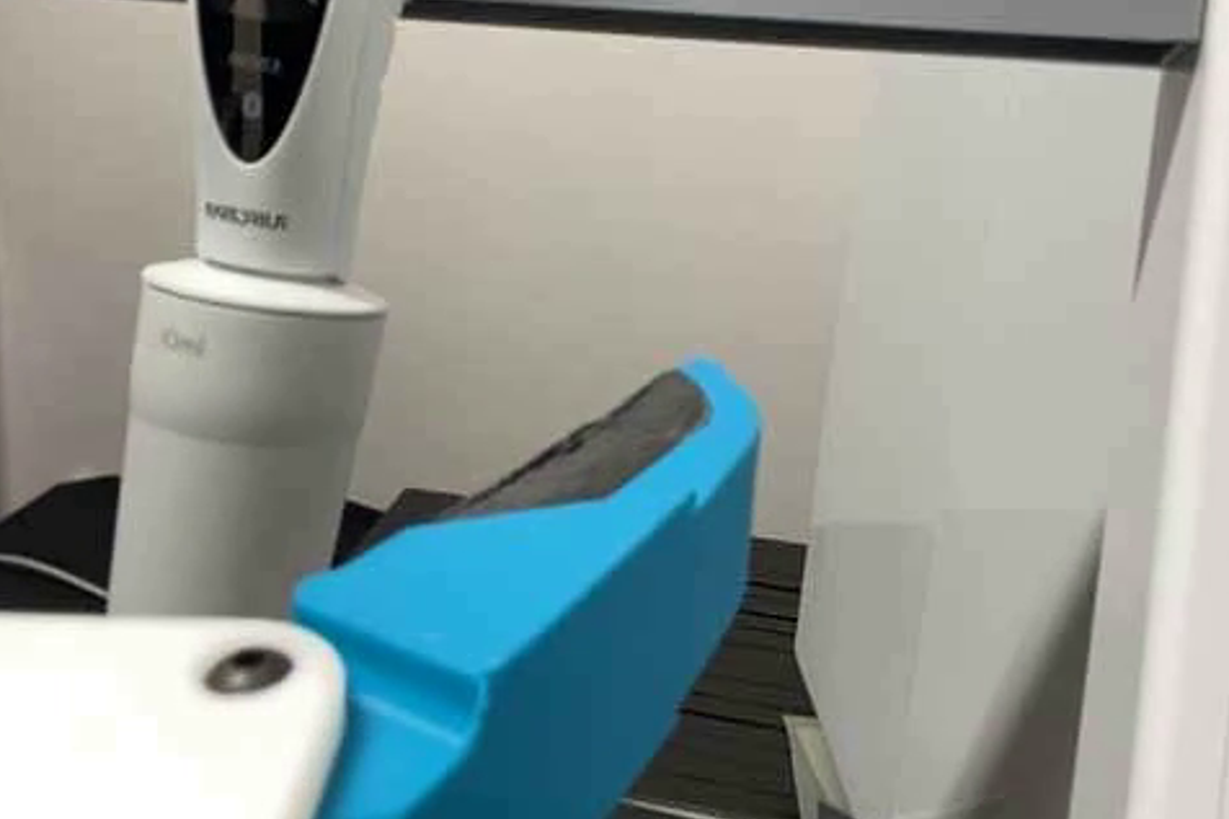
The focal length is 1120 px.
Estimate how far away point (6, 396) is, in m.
1.127
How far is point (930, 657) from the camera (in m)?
0.356
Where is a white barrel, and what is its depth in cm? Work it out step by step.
Pixel: (254, 370)
Edge pixels: (127, 433), (352, 460)
Span in the image = sqrt((352 - 127)^2 + (460 - 433)^2) = 227 px
Actual span ≈ 3.4 cm
Distance = focal length * actual span / span in the image = 1120 * 3.4 / 227 = 16.8 cm
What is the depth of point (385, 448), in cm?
104.5
